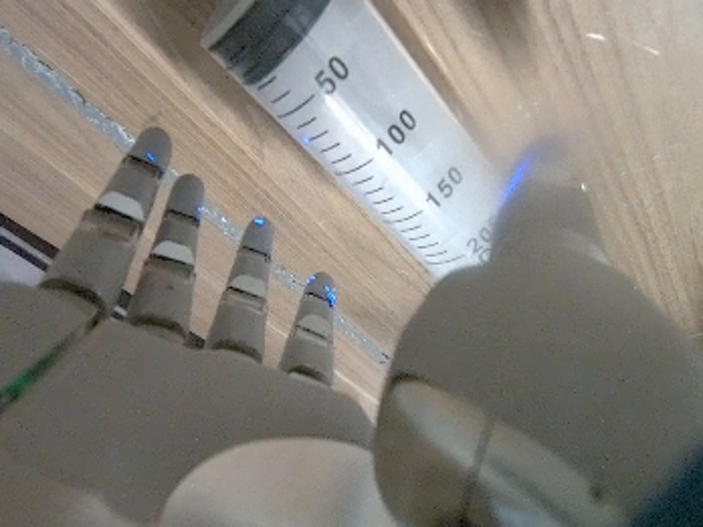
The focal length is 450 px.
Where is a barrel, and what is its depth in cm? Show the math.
Position in the image: (348, 108)
Opposite edges: (308, 152), (417, 65)
Apparent size = sqrt((417 - 308)^2 + (152 - 65)^2) = 139 px
Actual size: about 4.4 cm
Depth = focal length * actual size / apparent size = 450 * 4.4 / 139 = 14.2 cm
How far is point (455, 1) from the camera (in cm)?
15.2
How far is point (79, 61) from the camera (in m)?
0.23
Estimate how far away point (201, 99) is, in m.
0.23
